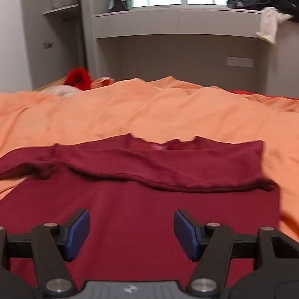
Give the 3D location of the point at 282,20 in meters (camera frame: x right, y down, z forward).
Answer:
(1.009, -0.968, 1.505)

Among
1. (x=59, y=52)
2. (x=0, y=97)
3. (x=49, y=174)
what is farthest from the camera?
(x=59, y=52)

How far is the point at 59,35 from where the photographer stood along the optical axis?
8.008 feet

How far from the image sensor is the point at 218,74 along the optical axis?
8.097 ft

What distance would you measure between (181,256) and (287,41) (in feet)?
6.510

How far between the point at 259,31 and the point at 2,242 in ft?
6.713

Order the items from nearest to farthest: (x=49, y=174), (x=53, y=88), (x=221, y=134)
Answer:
(x=49, y=174) → (x=221, y=134) → (x=53, y=88)

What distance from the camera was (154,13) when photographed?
1.829 meters

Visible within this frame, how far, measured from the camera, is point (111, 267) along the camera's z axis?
0.762 ft

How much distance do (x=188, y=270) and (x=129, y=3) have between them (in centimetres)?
255.1

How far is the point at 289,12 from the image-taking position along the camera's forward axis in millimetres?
1481

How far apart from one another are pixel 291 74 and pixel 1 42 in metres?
2.422

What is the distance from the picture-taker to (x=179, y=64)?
2518 millimetres

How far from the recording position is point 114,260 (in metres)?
0.240

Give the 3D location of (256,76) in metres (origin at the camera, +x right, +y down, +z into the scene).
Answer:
(1.103, -0.749, 2.320)

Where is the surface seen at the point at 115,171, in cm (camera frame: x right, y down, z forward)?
(-5.2, 3.4, 38.2)

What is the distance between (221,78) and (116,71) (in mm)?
1092

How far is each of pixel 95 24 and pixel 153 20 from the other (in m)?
0.527

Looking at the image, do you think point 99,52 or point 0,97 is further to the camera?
point 99,52

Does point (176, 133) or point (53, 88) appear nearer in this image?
point (176, 133)

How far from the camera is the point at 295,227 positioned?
26.6 cm

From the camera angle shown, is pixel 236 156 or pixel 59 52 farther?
pixel 59 52

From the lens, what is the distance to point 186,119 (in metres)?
0.667
